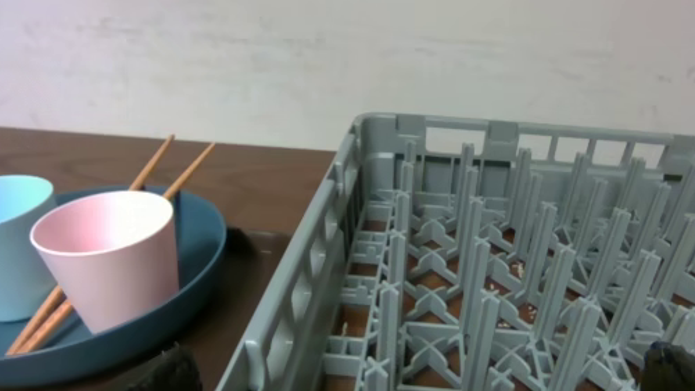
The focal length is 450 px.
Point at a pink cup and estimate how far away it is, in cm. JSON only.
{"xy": [103, 255], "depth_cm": 25.3}
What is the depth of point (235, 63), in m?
0.567
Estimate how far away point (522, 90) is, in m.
0.563
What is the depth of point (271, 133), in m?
0.610
